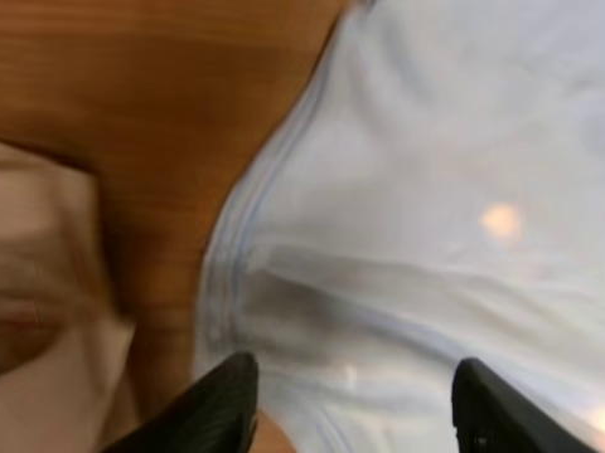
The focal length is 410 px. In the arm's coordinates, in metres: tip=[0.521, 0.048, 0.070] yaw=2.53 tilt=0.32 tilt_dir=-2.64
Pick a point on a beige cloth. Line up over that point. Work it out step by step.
Beige cloth: at (17, 290)
Where the gripper would land: (330, 277)
Offset right in the picture ≈ -0.110 m
Offset up in the picture ≈ 0.004 m
Picture right, in the arm's axes = (cos(yaw), sin(yaw)) = (cos(2.53), sin(2.53)) = (-0.819, 0.574)
Picture up, in the arm's axes = (-sin(yaw), cos(yaw)) = (-0.574, -0.819)
Move = offset right × picture right + offset up × picture up = -0.110 × (-0.819, 0.574) + 0.004 × (-0.574, -0.819) = (0.088, -0.066) m
Goal = tip + move = (0.521, 0.048) + (0.088, -0.066) = (0.609, -0.018) m
Distance to move = √(0.088² + (-0.066)²) = 0.110 m
Already lined up (within 0.02 m)? 0.110 ≥ 0.02, so no
